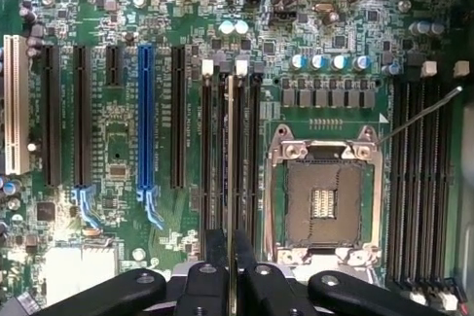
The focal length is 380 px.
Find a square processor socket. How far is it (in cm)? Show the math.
Pixel: (325, 191)
Opposite edges: (323, 247), (325, 162)
Span in the image = sqrt((325 - 323)^2 + (247 - 162)^2) = 85 px
Physical span ≈ 5.6 cm
Depth = focal length * physical span / span in the image = 380 * 5.6 / 85 = 25.0 cm
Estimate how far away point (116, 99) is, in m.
0.25
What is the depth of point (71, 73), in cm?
24.4
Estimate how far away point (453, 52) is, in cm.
24.5
